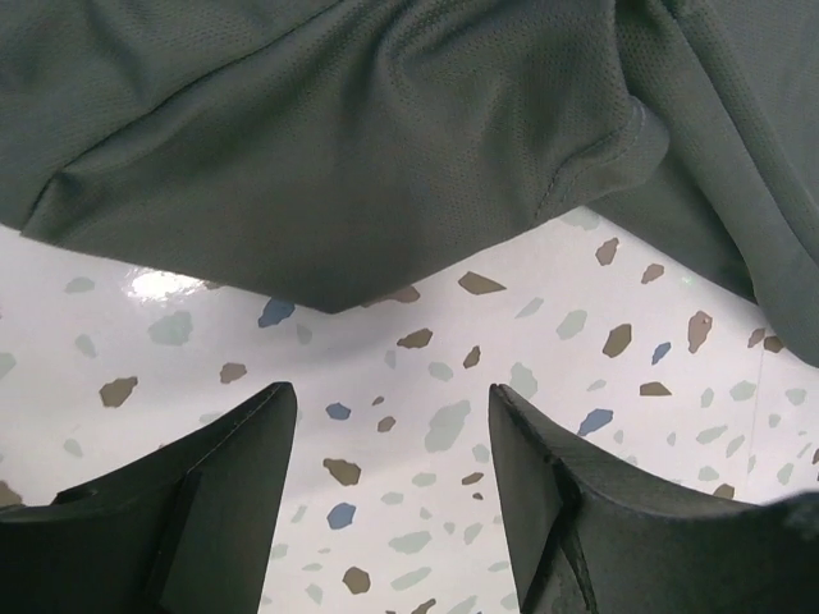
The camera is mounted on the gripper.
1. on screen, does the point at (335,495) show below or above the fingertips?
below
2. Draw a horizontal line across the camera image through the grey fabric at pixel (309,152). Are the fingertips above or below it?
below
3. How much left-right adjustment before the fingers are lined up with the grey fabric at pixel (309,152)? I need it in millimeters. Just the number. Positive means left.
+24
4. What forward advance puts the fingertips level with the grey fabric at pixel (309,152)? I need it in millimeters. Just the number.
53
